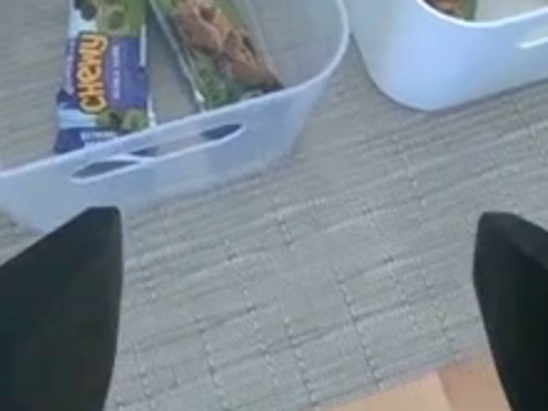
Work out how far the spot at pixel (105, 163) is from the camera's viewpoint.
around 26.9 cm
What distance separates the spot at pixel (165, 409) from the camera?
around 29.4 cm
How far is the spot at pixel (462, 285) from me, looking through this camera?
around 31.5 cm
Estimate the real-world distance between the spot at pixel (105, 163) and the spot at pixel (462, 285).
around 14.2 cm
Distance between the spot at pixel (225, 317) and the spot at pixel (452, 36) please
around 13.0 cm
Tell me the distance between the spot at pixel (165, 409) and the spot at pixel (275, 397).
around 3.9 cm
